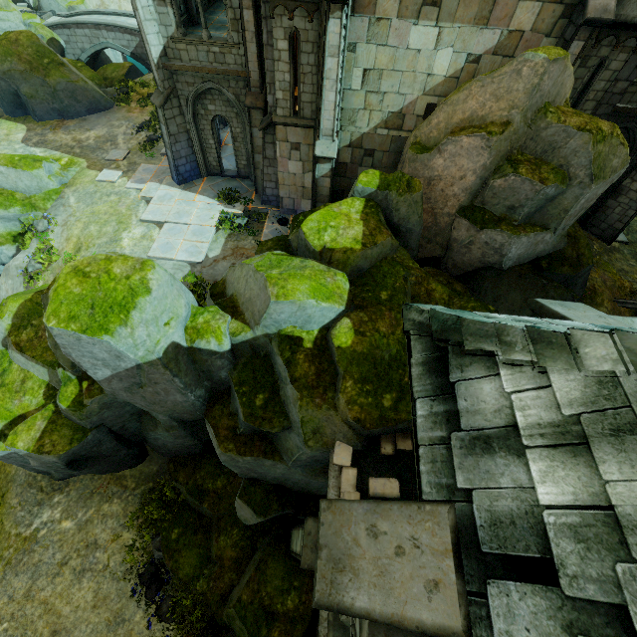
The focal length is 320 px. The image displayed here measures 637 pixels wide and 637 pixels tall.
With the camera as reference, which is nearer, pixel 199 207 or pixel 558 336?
pixel 558 336

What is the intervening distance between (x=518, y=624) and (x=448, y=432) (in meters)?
1.12

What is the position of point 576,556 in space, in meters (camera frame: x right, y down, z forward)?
(1.42, 1.31, 1.75)

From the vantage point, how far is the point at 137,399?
788 cm

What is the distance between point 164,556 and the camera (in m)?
10.1

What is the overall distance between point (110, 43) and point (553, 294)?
4162 centimetres

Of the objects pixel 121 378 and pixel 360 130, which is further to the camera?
pixel 360 130

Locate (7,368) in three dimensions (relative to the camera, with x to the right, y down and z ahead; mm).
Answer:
(-9186, 1484, 9406)

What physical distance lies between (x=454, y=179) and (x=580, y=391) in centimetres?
951

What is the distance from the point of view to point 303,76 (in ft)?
35.4

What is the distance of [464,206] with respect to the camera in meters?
10.2

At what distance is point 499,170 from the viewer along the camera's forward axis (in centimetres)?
934

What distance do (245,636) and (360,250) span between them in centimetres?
1104

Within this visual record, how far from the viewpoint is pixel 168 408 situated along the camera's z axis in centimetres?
809

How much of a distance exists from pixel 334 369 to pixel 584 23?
11.3 metres

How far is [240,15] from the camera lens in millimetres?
11164

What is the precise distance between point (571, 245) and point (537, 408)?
463 inches

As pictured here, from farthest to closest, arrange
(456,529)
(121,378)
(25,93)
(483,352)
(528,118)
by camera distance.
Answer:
(25,93) > (528,118) > (121,378) > (483,352) > (456,529)

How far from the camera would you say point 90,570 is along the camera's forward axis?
34.0 ft

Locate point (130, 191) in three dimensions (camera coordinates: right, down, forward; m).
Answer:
(-9.46, -6.40, 16.06)

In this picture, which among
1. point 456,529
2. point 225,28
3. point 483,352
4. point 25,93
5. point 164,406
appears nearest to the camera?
point 456,529

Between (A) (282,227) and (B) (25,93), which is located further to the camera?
(B) (25,93)

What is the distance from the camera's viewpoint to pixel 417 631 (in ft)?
6.66
